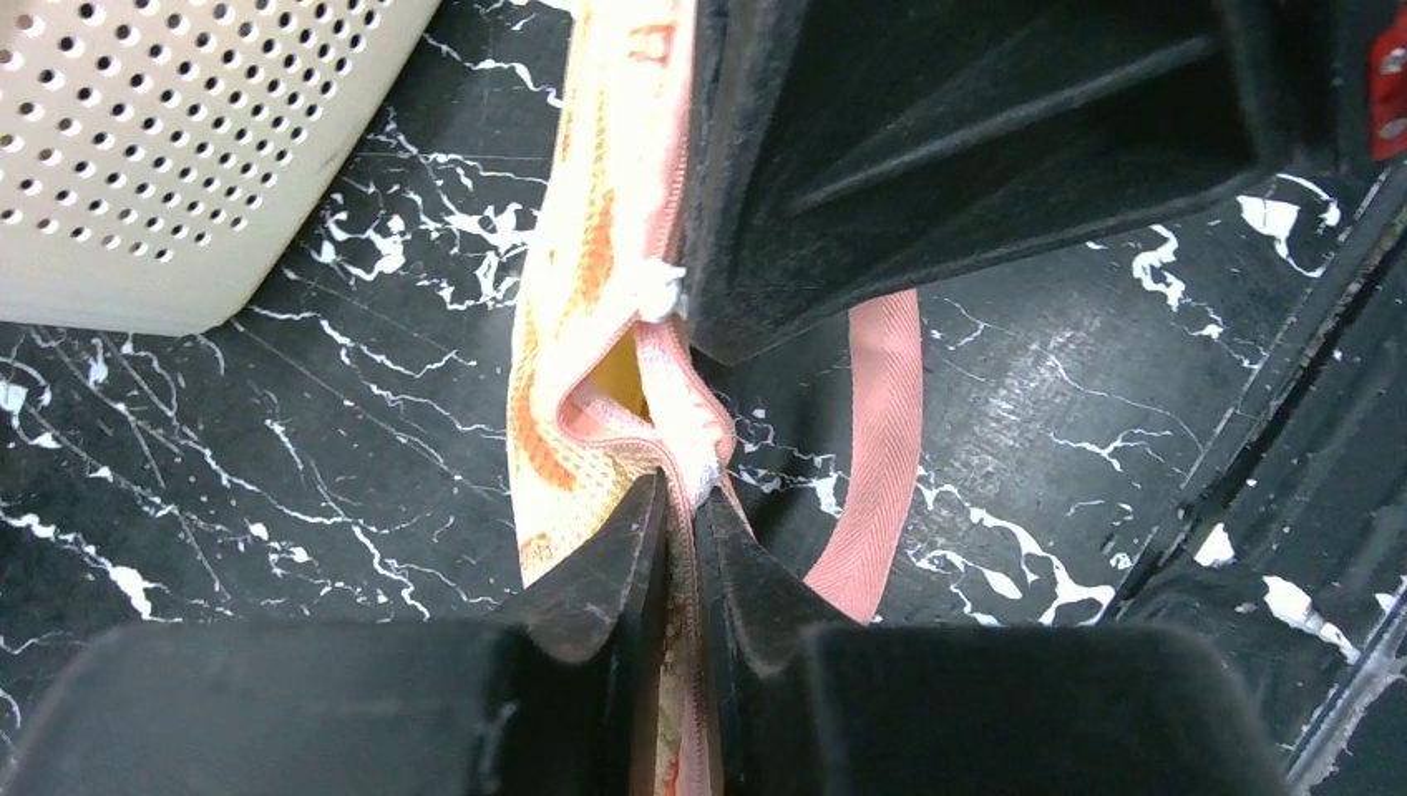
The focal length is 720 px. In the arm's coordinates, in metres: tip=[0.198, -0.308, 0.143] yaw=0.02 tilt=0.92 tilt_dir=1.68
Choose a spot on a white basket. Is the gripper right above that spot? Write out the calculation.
White basket: pixel (188, 106)
Where the gripper would land: (727, 465)
Offset right in the image ≈ -0.165 m
Offset up in the image ≈ 0.115 m
Image right, in the arm's axes = (cos(yaw), sin(yaw)) = (cos(0.02), sin(0.02)) = (1.000, 0.020)
Image up, in the arm's axes = (-sin(yaw), cos(yaw)) = (-0.020, 1.000)
Move = offset right * image right + offset up * image up = -0.165 * (1.000, 0.020) + 0.115 * (-0.020, 1.000) = (-0.167, 0.112) m
New position = tip + move = (0.198, -0.308) + (-0.167, 0.112) = (0.031, -0.196) m
Distance to move = sqrt((-0.167)^2 + 0.112^2) = 0.201 m
Lined up (within 0.02 m)? 0.201 >= 0.02, so no
